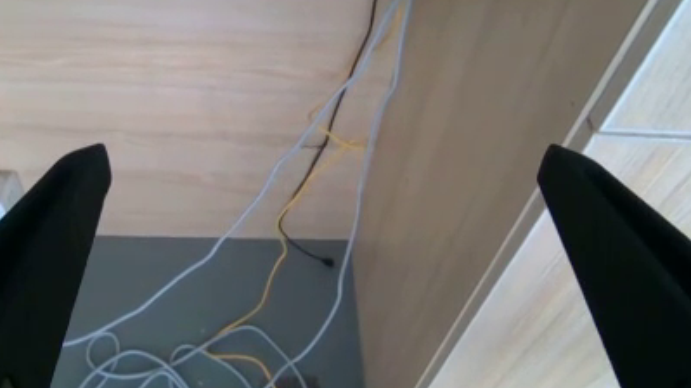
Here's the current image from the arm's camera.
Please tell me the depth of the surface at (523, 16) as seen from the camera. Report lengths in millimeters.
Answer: 559 mm
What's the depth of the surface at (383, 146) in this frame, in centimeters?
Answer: 105.9 cm
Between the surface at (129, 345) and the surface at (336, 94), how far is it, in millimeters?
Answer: 644 mm
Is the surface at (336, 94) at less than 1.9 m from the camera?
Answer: yes
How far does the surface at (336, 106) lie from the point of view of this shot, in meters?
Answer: 1.053 m
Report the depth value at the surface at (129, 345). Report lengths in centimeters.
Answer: 114.8 cm
